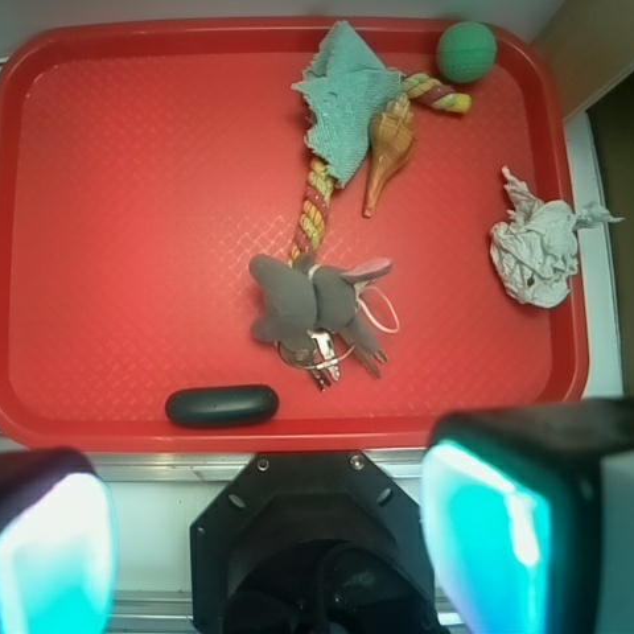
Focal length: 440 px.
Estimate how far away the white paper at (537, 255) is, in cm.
28.7
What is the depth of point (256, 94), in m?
0.313
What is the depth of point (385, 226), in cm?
30.6
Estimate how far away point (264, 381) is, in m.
0.296
